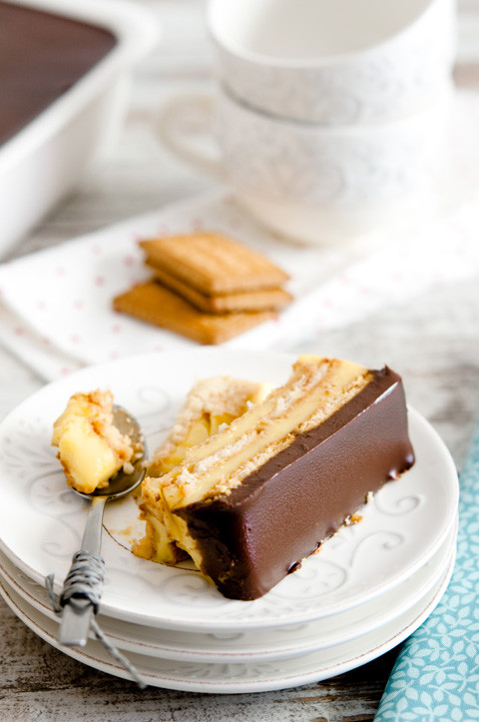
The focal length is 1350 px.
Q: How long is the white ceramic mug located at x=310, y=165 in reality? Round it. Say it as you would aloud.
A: eleven centimetres
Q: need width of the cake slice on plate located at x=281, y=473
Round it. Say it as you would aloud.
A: four centimetres
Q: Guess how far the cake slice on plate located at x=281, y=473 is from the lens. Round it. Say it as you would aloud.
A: thirty-eight centimetres
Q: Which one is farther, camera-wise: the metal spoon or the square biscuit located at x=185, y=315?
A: the square biscuit
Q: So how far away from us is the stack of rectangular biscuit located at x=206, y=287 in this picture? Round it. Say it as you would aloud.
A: fifty-two centimetres
